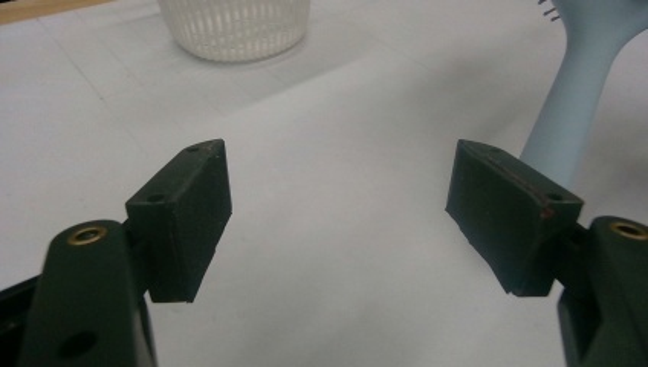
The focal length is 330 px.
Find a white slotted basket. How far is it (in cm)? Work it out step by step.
Pixel: (225, 29)
Opposite edges: (170, 30), (304, 30)
Size in the image = 304 - 170 = 134 px
Physical size ≈ 11.4 cm
Distance from the camera = focal length * physical size / size in the image = 330 * 11.4 / 134 = 28.1 cm
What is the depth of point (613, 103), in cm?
30.0
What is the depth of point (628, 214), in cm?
21.8
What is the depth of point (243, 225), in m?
0.188
